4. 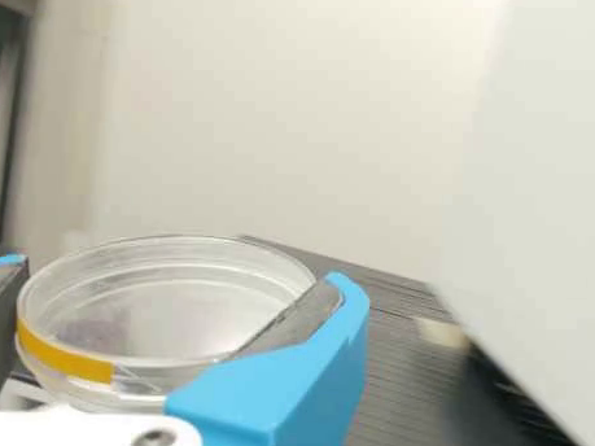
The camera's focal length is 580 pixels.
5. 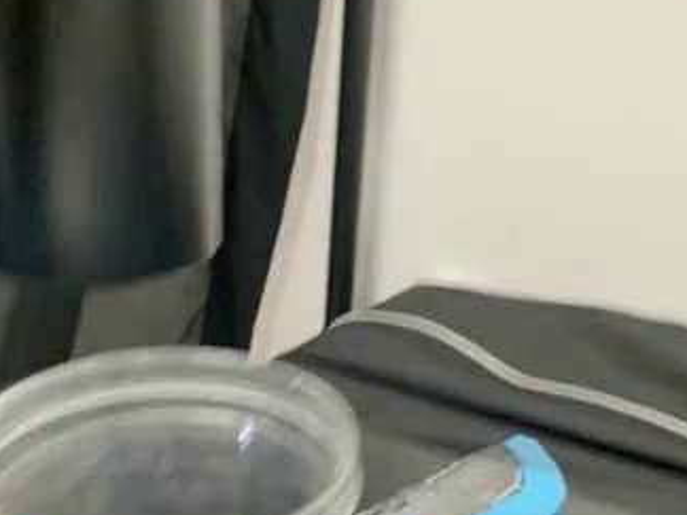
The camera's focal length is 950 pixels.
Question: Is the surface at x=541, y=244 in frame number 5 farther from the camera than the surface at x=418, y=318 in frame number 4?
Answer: Yes.

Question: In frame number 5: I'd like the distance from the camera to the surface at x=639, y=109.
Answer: 82.8cm.

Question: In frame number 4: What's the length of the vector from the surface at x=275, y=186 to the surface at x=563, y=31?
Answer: 69.1cm.

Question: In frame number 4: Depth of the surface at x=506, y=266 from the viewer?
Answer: 44.3cm.

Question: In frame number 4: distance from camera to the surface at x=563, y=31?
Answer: 41.3cm.

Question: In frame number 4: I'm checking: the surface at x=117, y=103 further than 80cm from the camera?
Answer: Yes.

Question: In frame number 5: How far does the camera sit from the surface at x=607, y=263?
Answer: 87.2cm.

